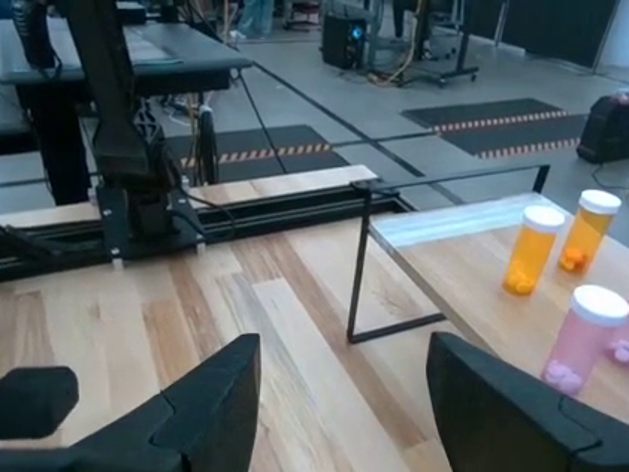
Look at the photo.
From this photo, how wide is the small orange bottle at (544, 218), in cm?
~2.4 centimeters

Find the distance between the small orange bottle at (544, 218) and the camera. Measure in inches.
~12.8 inches

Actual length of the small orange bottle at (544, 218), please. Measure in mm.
~66 millimeters

